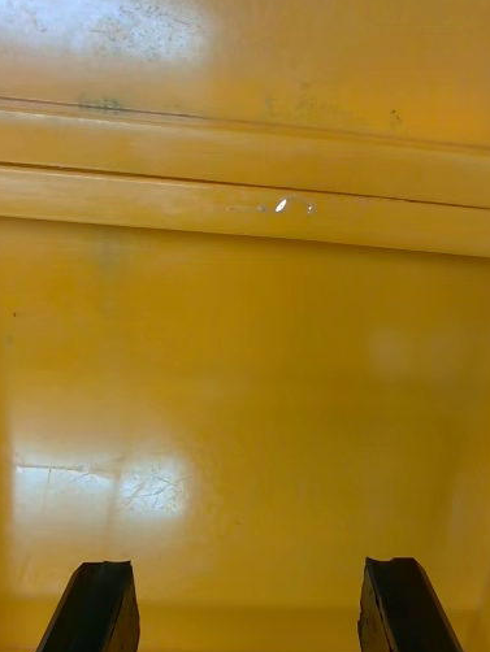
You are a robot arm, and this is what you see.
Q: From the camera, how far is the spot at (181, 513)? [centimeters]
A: 27.6 centimeters
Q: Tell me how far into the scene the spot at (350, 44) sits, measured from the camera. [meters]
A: 0.202 meters
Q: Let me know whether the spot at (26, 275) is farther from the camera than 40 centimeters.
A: no
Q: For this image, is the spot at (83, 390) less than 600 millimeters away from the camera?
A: yes
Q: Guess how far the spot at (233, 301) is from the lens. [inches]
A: 9.3 inches
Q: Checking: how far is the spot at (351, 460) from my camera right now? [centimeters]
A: 26.8 centimeters
